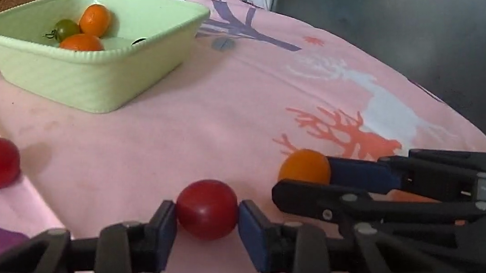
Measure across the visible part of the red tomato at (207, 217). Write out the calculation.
True size ~ 2.7 cm
Opposite edges: (207, 179), (207, 241)
Size in pixels = 241 - 179 = 62 px
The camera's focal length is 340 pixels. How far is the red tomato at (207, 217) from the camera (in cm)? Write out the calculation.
Distance = focal length * true size / size in pixels = 340 * 2.7 / 62 = 14.8 cm
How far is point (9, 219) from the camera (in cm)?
14.7
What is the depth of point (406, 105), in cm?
32.6
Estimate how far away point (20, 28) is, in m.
0.279
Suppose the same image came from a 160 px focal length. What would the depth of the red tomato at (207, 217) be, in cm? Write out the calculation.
Distance = focal length * true size / size in pixels = 160 * 2.7 / 62 = 7.0 cm
